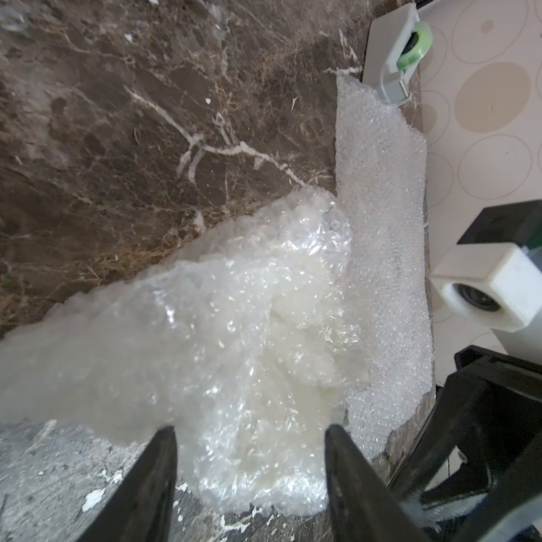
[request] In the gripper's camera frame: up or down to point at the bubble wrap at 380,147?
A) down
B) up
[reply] B
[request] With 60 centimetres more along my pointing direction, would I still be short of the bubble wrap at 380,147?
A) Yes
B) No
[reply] B
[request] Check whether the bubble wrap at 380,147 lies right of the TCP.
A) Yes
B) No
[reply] A
